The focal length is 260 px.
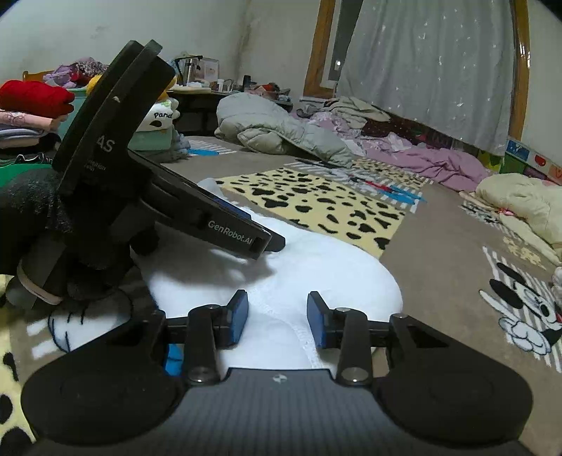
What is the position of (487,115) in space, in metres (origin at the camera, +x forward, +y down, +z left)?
(0.986, -0.680, -1.170)

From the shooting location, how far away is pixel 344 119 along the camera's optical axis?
1.260 metres

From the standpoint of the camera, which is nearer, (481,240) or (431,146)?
(481,240)

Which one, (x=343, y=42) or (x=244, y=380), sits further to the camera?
(x=343, y=42)

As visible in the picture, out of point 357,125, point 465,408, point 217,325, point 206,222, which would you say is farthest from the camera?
point 357,125

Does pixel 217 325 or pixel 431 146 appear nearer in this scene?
pixel 217 325

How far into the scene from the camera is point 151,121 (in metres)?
0.425

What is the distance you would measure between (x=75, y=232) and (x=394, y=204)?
1.750 feet

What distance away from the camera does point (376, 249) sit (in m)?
0.304

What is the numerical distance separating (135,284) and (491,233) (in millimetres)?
722

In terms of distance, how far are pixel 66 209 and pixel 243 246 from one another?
105mm

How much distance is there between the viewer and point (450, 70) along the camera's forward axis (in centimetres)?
104.6

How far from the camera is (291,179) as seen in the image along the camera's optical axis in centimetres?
54.1

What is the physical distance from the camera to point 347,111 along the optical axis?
1.290 metres

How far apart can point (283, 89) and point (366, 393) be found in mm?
2107

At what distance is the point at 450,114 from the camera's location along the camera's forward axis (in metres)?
1.150

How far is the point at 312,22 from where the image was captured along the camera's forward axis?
1475 millimetres

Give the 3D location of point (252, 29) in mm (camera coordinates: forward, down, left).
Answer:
(1770, -1833, 229)

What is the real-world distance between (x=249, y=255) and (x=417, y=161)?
115.9 centimetres

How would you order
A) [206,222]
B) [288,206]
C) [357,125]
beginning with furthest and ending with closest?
[357,125] → [288,206] → [206,222]

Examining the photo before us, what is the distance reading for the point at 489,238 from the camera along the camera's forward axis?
0.451m

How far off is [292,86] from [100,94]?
1.999 meters

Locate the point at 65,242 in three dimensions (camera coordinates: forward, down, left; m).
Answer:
(0.109, 0.003, 0.117)
